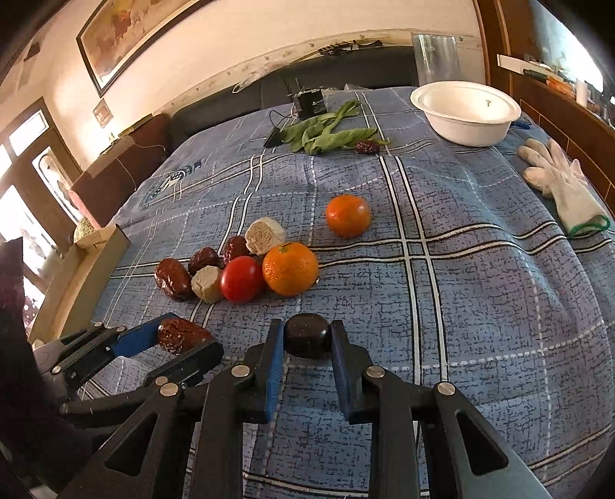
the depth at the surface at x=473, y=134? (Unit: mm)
Approx. 180 mm.
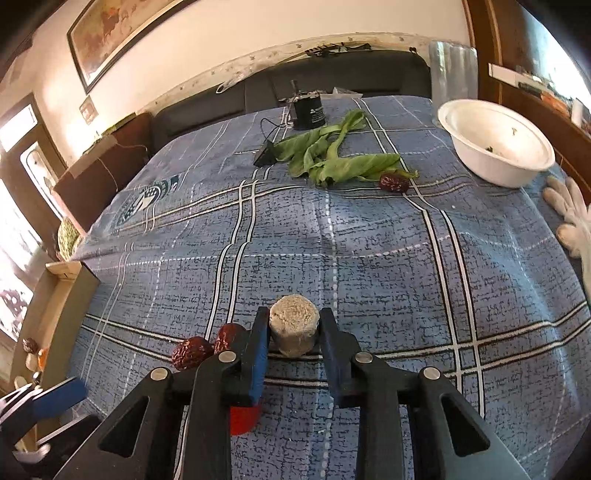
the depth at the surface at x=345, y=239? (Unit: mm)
Approx. 158 mm.
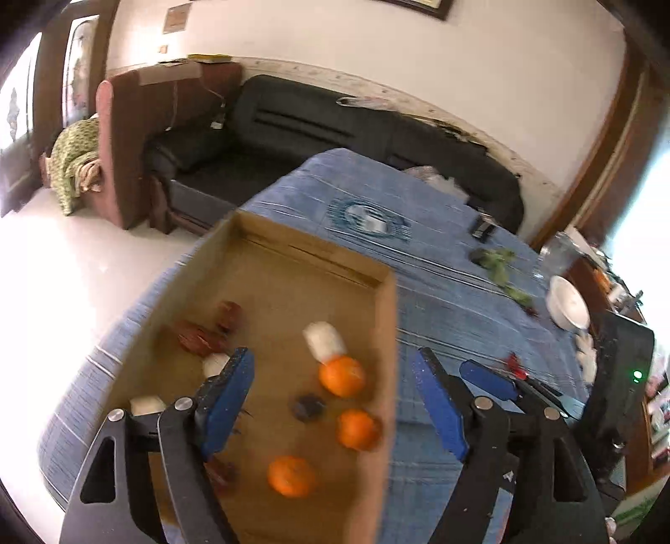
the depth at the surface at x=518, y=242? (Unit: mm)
Approx. 624 mm.
